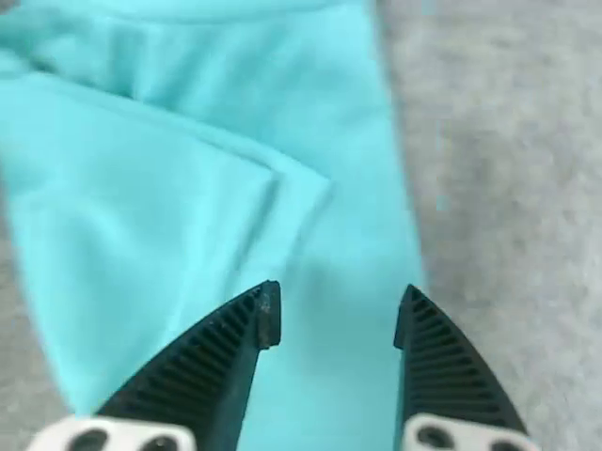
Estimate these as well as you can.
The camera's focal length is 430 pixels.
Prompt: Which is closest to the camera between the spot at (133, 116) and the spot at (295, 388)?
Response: the spot at (133, 116)

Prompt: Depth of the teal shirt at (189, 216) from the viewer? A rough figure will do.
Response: approximately 16 centimetres

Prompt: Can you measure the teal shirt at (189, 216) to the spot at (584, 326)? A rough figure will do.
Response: approximately 19 centimetres

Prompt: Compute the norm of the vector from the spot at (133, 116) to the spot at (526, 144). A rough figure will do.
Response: approximately 16 centimetres

